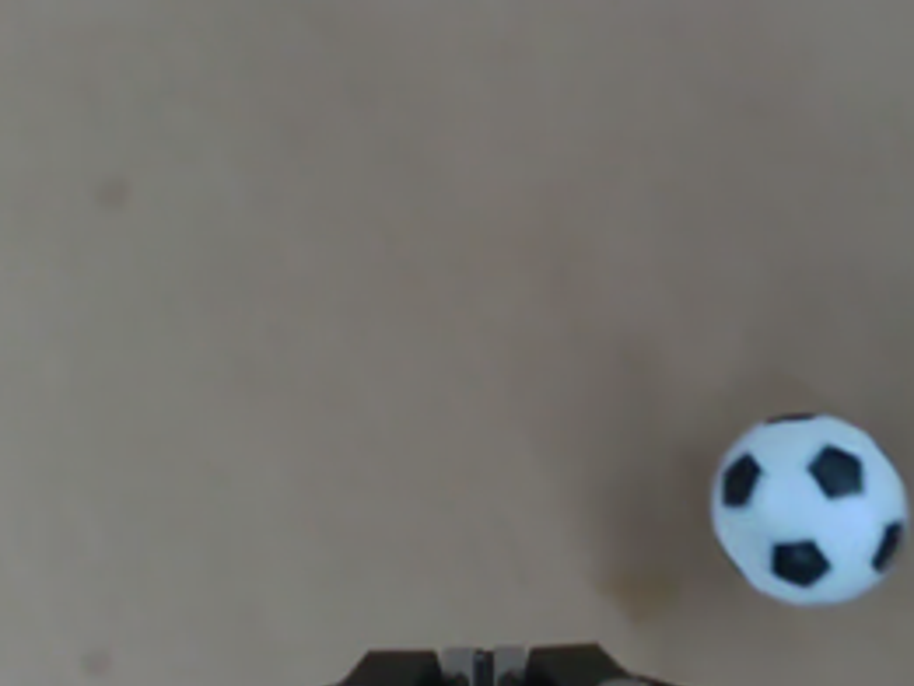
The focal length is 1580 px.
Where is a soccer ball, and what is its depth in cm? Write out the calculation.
Location: (807, 505)
Opposite edges: (712, 509), (905, 509)
Size in the image = 905 - 712 = 193 px
True size ≈ 3.5 cm
Depth = focal length · true size / size in the image = 1580 · 3.5 / 193 = 28.7 cm
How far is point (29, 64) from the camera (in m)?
0.326
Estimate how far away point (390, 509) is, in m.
0.321
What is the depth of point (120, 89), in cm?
32.5
